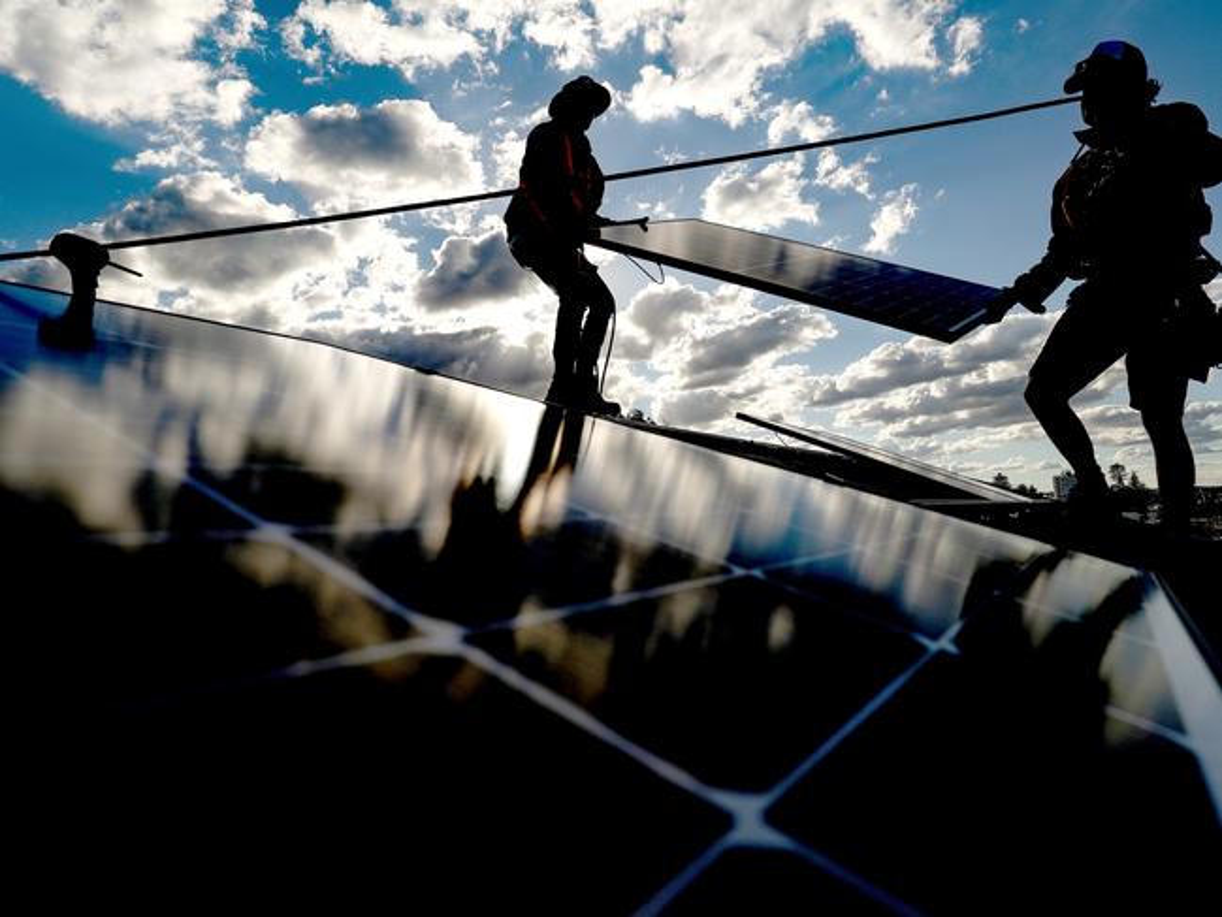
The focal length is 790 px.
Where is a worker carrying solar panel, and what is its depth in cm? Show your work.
Location: (1128, 272)
Endpoints: (1106, 513), (1132, 46)
Span in pixels = sqrt((1132 - 1106)**2 + (513 - 46)**2) = 468 px
Real span ~ 154.7 cm
Distance = focal length * real span / span in pixels = 790 * 154.7 / 468 = 261.1 cm
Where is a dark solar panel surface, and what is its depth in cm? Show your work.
Location: (810, 273)
Endpoints: (603, 228), (983, 315)
Span in pixels = sqrt((983 - 603)**2 + (315 - 228)**2) = 390 px
Real span ~ 185.5 cm
Distance = focal length * real span / span in pixels = 790 * 185.5 / 390 = 375.8 cm
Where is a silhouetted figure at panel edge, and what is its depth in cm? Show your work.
Location: (562, 236)
Endpoints: (558, 93), (577, 405)
Span in pixels = sqrt((577 - 558)**2 + (405 - 93)**2) = 313 px
Real span ~ 153.3 cm
Distance = focal length * real span / span in pixels = 790 * 153.3 / 313 = 386.9 cm
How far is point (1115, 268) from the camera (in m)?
2.568
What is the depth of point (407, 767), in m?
0.724
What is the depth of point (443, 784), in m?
0.719
